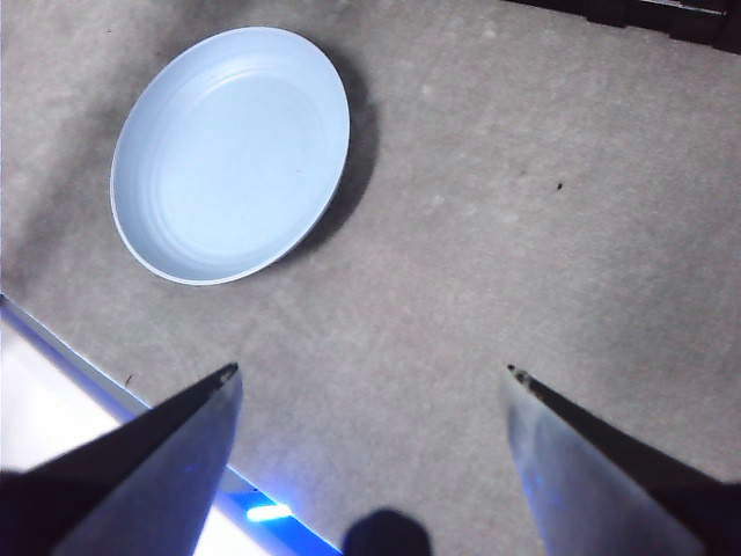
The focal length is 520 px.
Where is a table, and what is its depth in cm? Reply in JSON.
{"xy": [510, 255], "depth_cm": 31.7}
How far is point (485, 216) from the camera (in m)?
0.328
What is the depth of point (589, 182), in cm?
31.1
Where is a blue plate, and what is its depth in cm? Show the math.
Location: (232, 151)
Edge pixels: (138, 260), (323, 52)
Apparent size = √((323 − 138)² + (260 − 52)²) = 278 px
True size ≈ 19.8 cm
Distance = focal length × true size / apparent size = 520 × 19.8 / 278 = 37.0 cm
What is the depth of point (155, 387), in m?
0.378
